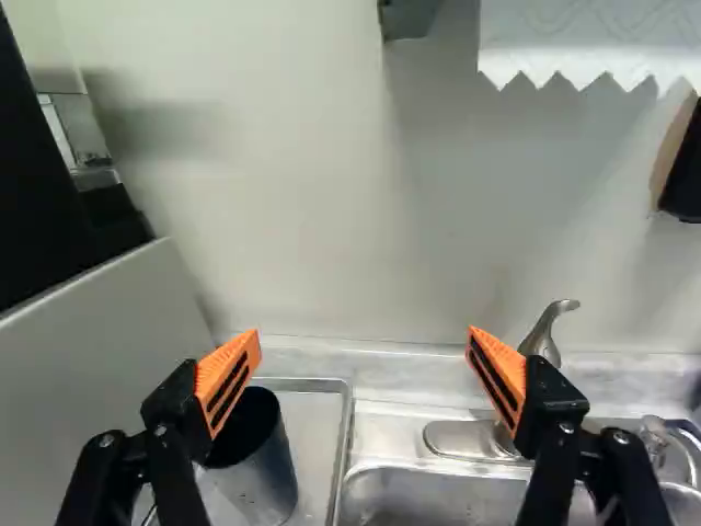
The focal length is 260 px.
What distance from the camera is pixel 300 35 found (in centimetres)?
28.2

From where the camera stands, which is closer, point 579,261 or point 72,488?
point 72,488

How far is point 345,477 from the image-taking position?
375mm

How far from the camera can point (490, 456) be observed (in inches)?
15.26

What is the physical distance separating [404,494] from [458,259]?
0.370 meters

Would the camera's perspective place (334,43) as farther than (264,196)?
No

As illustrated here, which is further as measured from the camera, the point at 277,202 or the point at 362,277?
the point at 362,277

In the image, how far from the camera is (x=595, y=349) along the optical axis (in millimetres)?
441

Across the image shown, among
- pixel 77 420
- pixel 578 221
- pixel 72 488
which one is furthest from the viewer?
pixel 578 221

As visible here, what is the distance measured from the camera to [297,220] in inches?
15.36

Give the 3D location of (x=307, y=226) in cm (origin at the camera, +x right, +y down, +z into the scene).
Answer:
(-8.2, -7.3, 39.3)

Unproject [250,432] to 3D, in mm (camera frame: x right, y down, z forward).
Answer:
(-142, 199, 331)

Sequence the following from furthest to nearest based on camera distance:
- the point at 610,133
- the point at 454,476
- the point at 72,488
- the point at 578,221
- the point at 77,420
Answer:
the point at 454,476 > the point at 578,221 > the point at 610,133 > the point at 77,420 > the point at 72,488

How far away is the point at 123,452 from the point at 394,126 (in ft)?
1.166

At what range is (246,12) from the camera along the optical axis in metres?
0.276

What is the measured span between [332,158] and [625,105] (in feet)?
1.109

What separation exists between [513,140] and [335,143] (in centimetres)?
21.4

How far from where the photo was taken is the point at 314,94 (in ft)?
1.013

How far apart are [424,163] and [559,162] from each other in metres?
0.161

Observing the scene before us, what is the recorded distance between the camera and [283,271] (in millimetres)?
436

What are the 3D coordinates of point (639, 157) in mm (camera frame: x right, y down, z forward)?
(328, -140, 302)

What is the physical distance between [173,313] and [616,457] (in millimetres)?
438

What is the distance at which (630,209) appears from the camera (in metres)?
0.332
